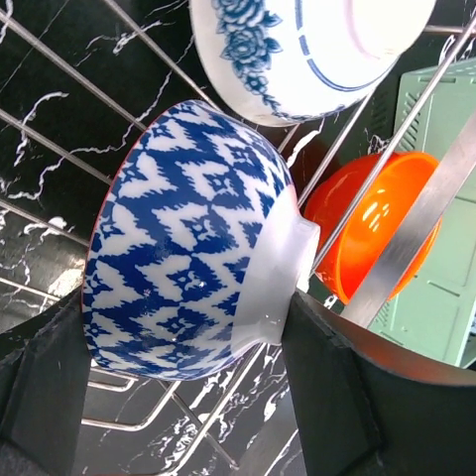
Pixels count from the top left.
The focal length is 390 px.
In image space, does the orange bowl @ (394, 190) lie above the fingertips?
Yes.

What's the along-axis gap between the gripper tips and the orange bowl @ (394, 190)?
Roughly 0.127 meters.

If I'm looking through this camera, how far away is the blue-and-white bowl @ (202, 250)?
About 0.107 meters from the camera.

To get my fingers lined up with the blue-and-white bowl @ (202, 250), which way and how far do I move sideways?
Something like 0.005 meters right.

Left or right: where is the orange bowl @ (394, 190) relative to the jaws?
Right, judging by the image.

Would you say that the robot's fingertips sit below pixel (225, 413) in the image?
No.

